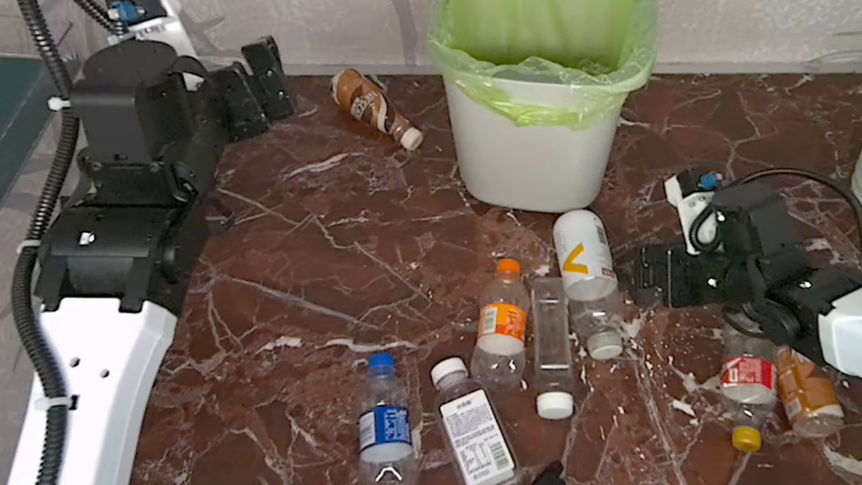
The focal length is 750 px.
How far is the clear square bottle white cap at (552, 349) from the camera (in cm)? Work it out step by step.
Edge pixels: (548, 275), (555, 423)
Physical size ≈ 17.5 cm
Size in the image = √((555 − 548)² + (423 − 275)²) = 148 px
Distance from the camera = focal length × physical size ÷ size in the image = 750 × 17.5 ÷ 148 = 88.7 cm
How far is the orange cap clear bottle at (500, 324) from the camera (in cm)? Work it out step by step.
Edge pixels: (500, 257), (500, 392)
Physical size ≈ 17.3 cm
Size in the image = 392 − 257 = 135 px
Distance from the camera = focal length × physical size ÷ size in the image = 750 × 17.3 ÷ 135 = 96.1 cm
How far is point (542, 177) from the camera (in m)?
1.016
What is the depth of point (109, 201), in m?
0.484
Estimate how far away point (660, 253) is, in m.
0.793
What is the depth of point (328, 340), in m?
0.940
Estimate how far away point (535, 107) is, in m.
0.850
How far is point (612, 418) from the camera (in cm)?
87.8
